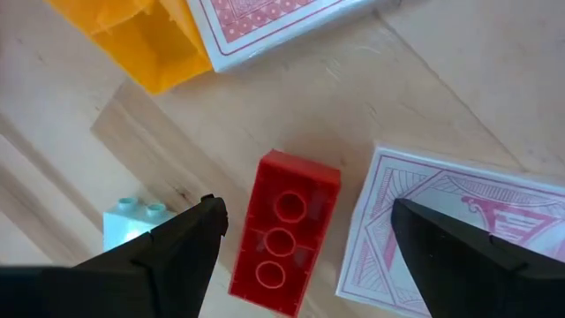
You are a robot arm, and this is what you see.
Prompt: how much do we translate the arm in the plane perpendicular to the gripper's axis to target the light blue brick at x=132, y=224
[cm] Answer in JSON. Positive means right and down.
Response: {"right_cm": -8.1, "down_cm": 2.1}

Prompt: In 3D, how far are the fingertips from the pink-backed card (cm)? Answer in JSON.
Response: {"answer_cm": 7.2}

Prompt: How would the gripper need to translate, in its own coordinates, for its tips to touch the red brick at x=284, y=234 (cm)? Answer in JSON. Use signs: + is right and down and forward.
Response: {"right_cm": -1.0, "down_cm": 1.2, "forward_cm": 0.1}

Prompt: To point the jaws dead-on at the orange brick at x=151, y=35, how much should they move horizontally and vertically in the gripper frame (cm)? Answer in JSON. Use signs: + is right and down.
Response: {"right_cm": -6.5, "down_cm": -6.2}

Prompt: How much more forward travel do the fingers need to be level with the light blue brick at x=132, y=224 (cm)? Answer in JSON.
Response: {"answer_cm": 2.0}

